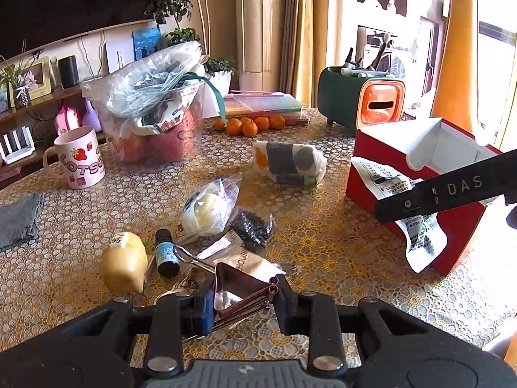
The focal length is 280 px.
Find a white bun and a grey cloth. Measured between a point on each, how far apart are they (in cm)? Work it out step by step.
White bun: pixel (211, 206), depth ≈ 31.9 cm
Grey cloth: pixel (15, 221), depth ≈ 36.3 cm
Offset in the image plane ≈ 35.4 cm
Depth offset = 36.3 - 31.9 = 4.4 cm
Straight-line distance = √(offset in the image plane² + depth offset²) = √(35.4² + 4.4²) = 35.7 cm
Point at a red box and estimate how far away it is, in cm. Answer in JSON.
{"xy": [448, 226], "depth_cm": 26.0}
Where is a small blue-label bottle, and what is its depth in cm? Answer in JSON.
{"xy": [167, 256], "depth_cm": 29.1}
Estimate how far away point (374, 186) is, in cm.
22.0
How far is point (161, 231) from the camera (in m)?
0.328
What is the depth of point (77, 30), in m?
1.284
